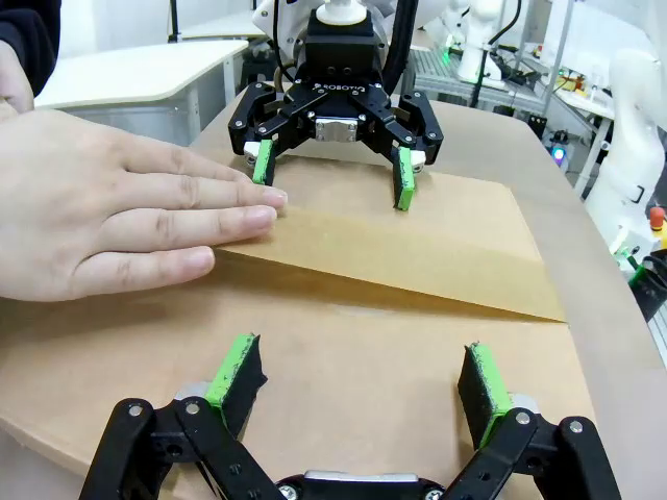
**Question:** From this vantage point, how far off is the point at [427, 325]?
(1) 6.9in
(2) 11.7in
(3) 20.0in
**Answer:** 1

**Question:** From this vantage point, how far off is the point at [293, 281]?
(1) 15.0in
(2) 29.7in
(3) 7.5in
**Answer:** 3

**Question:** From this vantage point, how far off is the point at [541, 393]?
(1) 3.1in
(2) 5.7in
(3) 10.7in
(4) 1.7in
**Answer:** 2

**Question:** From this vantage point, how far off is the point at [309, 298]?
(1) 4.6in
(2) 7.2in
**Answer:** 2

**Question:** From this vantage point, how far off is the point at [81, 18]?
(1) 43.3in
(2) 25.1in
(3) 74.7in
**Answer:** 1

